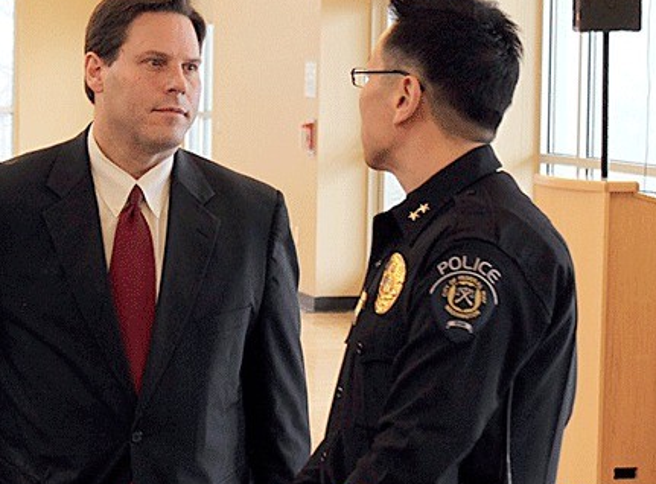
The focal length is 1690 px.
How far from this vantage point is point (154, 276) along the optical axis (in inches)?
105

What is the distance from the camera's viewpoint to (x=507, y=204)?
2.15 metres

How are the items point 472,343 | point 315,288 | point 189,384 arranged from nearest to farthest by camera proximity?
point 472,343 → point 189,384 → point 315,288

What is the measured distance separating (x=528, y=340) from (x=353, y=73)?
19.7 inches

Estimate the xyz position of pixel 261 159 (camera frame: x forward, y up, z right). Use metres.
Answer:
(13.34, 0.65, -0.53)

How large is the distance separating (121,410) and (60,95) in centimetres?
1532

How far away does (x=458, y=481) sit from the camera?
6.94ft

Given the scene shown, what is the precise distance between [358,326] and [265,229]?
58cm

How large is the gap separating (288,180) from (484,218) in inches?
416

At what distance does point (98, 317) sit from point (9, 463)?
27 cm

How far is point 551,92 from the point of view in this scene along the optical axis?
9.27 meters

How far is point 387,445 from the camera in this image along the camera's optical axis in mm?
2060

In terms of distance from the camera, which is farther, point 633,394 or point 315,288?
point 315,288

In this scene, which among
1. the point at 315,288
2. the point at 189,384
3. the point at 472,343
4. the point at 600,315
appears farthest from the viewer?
the point at 315,288

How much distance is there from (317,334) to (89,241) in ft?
27.6

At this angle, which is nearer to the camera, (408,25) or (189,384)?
(408,25)

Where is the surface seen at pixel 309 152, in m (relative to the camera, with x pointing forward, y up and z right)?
(12.16, 0.64, -0.13)

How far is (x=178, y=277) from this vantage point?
8.65 feet

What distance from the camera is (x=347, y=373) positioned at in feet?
7.32

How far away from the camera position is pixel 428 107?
2200 mm

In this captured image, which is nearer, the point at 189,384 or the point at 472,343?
the point at 472,343

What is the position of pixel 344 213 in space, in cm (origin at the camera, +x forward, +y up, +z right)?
(1207, 20, 12)

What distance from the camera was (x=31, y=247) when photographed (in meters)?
2.64
